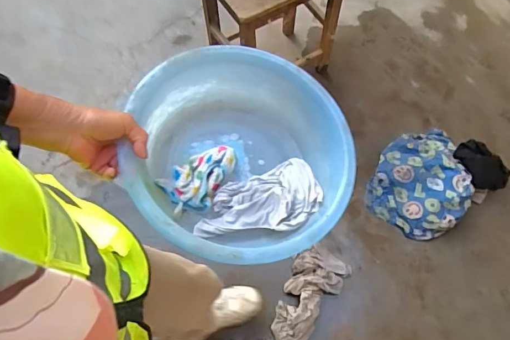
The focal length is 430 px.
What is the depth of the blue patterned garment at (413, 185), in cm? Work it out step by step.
Endpoints: (428, 131), (428, 240)
Real size ≈ 35.3 cm
Size in the image = 240 - 131 = 109 px
Distance = focal length * real size / size in the image = 430 * 35.3 / 109 = 139.3 cm
